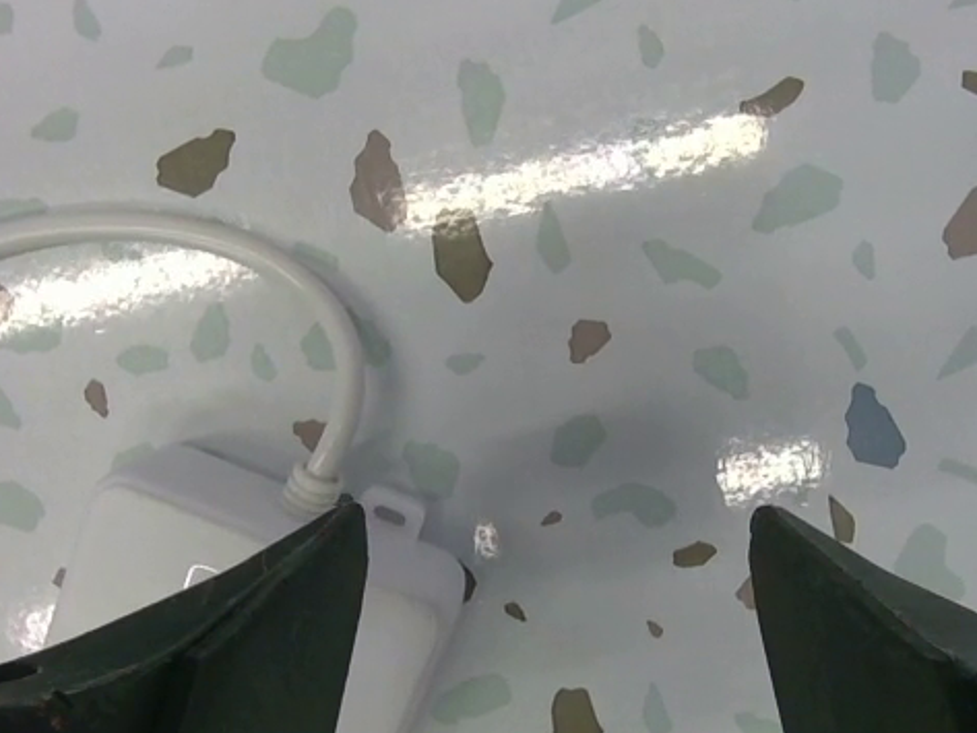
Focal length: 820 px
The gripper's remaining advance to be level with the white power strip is 0.9 centimeters.
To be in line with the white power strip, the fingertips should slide 7.5 centimeters left.
